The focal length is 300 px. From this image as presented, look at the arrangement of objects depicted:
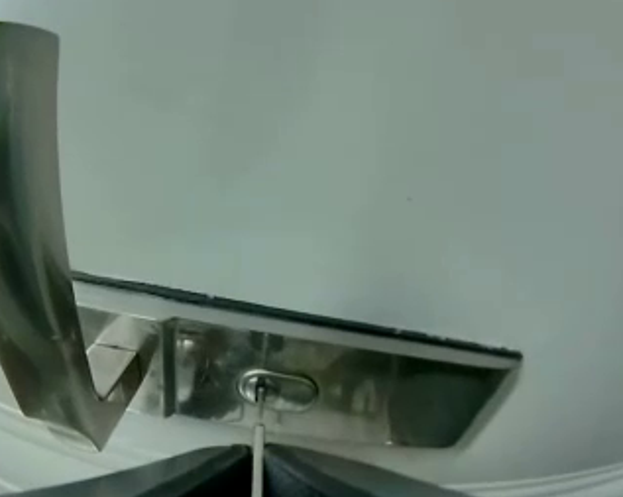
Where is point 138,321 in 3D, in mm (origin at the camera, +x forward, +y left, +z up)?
(105, 70, -28)

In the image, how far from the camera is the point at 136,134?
0.331 feet

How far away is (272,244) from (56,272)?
0.08 metres

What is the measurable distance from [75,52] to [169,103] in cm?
4.8

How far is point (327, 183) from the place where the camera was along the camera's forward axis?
115 millimetres

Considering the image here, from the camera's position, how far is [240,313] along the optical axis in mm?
119

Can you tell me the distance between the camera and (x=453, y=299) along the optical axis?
134 mm

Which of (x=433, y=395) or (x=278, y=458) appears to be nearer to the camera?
(x=278, y=458)

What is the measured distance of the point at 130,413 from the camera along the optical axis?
14.0 centimetres

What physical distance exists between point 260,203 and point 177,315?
5.7cm

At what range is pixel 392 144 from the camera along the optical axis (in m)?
0.11

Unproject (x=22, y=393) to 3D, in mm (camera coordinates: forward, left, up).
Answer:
(49, 75, -36)

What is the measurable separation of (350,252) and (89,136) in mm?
117

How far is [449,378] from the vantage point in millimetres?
137

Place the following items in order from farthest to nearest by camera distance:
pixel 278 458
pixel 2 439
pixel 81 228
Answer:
pixel 2 439, pixel 81 228, pixel 278 458

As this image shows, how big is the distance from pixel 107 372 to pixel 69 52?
0.451ft

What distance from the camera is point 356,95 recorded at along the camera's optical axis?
0.11m

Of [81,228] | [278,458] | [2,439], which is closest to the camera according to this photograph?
[278,458]

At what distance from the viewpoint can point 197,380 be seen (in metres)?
0.12

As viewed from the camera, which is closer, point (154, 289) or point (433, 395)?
point (154, 289)

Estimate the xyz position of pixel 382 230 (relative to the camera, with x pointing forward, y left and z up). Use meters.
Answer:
(0.122, -0.028, 0.007)

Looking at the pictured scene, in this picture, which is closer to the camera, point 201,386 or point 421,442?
point 201,386
